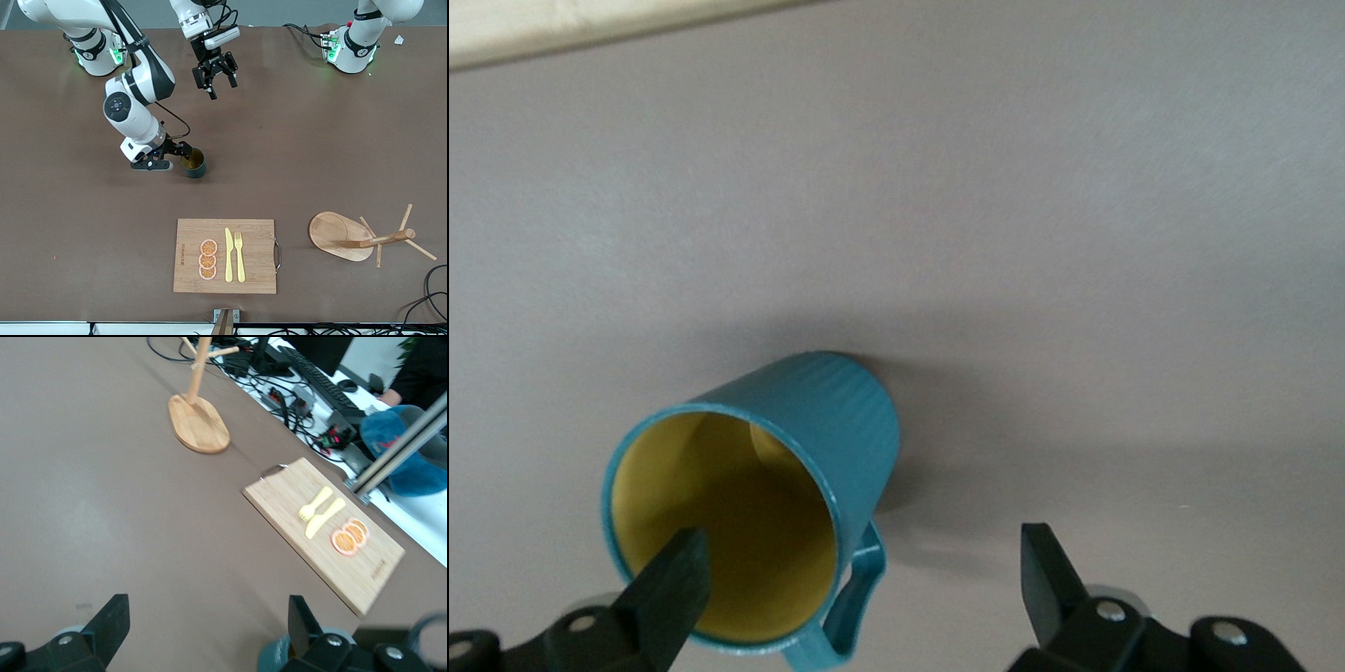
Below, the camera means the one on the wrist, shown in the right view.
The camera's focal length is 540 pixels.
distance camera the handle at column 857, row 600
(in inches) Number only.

8.3

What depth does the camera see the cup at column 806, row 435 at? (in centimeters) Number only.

15.9

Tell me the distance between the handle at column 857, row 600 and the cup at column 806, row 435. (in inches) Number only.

3.6

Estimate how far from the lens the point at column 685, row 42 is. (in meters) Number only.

0.235

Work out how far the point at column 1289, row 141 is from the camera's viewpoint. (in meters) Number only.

0.202

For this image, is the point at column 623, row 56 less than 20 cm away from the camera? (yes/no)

no

